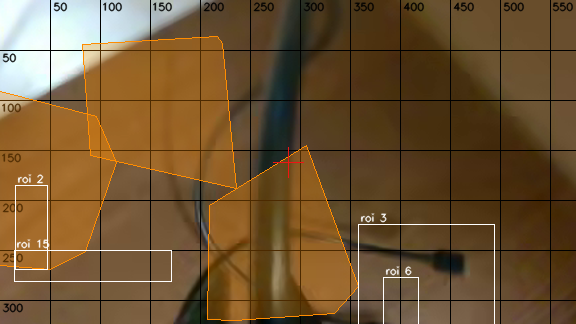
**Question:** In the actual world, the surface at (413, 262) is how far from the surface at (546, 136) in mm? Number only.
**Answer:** 169

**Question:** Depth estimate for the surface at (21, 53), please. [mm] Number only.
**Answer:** 324

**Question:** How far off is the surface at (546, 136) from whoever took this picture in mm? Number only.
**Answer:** 400

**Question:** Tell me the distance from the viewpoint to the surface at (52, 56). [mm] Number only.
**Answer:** 347

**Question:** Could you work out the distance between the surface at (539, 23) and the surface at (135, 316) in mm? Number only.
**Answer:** 388

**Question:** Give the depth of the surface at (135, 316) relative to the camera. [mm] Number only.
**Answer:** 333

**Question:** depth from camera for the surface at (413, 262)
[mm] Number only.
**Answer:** 363

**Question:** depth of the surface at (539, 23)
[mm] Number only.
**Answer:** 341

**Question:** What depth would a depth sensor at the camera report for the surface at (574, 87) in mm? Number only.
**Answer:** 350

